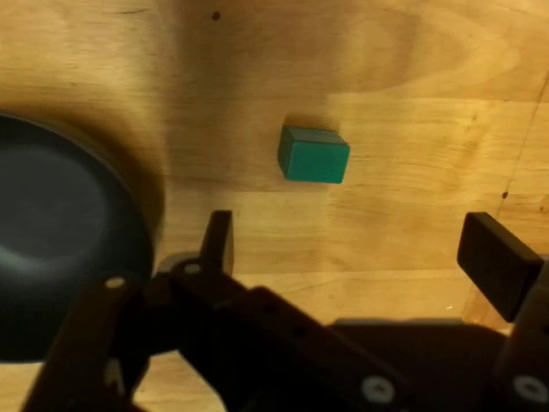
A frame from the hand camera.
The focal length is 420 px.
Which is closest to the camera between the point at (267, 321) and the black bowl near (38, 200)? The point at (267, 321)
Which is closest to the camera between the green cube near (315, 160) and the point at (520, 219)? The green cube near (315, 160)
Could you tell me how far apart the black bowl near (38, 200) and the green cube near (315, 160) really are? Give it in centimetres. 19.8 centimetres
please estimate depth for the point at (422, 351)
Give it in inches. 3.4 inches
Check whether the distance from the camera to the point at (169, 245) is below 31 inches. Yes
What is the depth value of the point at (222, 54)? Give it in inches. 10.9 inches
